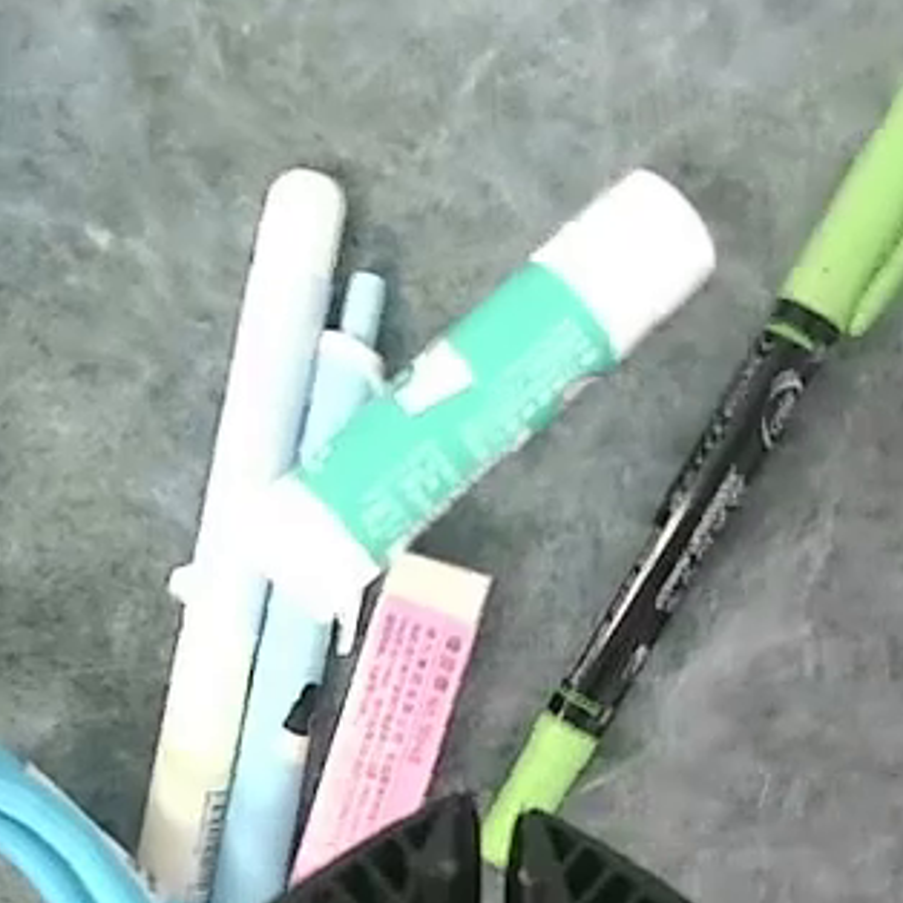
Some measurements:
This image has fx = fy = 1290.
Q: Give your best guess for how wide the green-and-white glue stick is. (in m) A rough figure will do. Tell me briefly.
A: The green-and-white glue stick has a width of 0.02 m.
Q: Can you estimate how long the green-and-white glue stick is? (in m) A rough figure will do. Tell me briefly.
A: In real life, the green-and-white glue stick is about 0.09 m long.
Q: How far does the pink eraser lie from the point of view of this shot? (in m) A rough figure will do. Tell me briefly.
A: The pink eraser sits 0.20 m from the camera.
